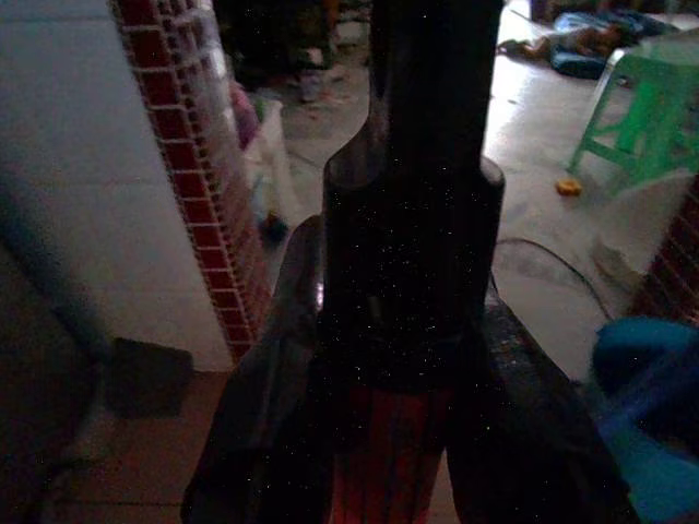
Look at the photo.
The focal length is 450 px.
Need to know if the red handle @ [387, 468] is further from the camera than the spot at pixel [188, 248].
Nope.
